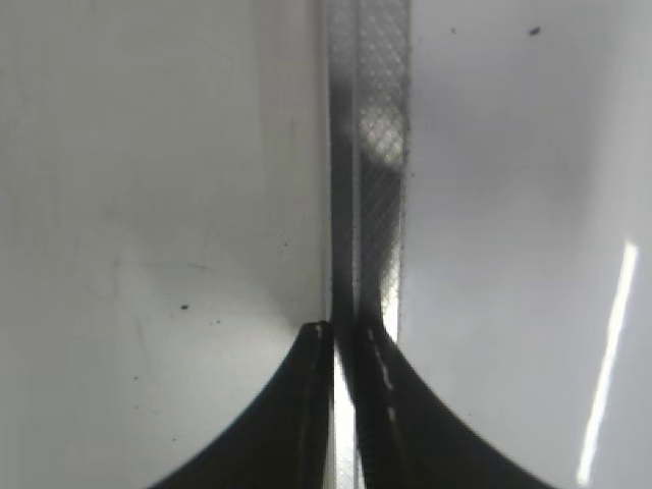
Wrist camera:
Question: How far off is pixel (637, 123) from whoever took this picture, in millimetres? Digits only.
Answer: 122

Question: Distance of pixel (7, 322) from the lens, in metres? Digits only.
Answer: 0.126

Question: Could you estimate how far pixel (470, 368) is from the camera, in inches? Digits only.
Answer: 5.6

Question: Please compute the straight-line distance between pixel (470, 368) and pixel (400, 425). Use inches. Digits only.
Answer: 2.9

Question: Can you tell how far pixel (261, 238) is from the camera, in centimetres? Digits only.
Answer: 12.6

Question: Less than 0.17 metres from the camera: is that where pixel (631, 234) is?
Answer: yes

